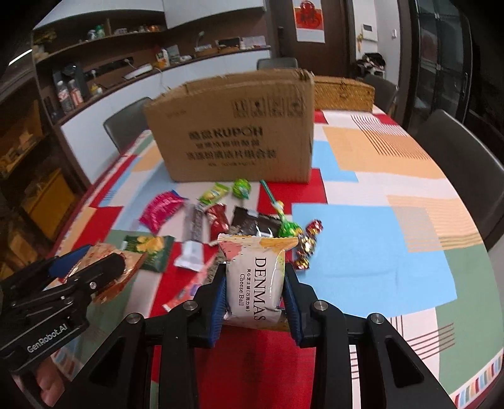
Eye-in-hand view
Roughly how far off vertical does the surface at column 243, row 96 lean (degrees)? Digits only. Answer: 2
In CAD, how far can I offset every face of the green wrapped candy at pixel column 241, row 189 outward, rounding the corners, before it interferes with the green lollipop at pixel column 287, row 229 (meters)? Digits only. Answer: 0.02
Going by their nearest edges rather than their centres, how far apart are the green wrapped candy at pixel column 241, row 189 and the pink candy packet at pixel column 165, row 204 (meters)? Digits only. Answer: 0.07
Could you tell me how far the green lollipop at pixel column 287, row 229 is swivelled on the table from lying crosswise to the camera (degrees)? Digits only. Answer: 71
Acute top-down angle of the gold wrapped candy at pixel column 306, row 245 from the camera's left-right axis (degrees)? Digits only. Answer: 62
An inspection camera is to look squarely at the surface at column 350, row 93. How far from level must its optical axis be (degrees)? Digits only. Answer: 2
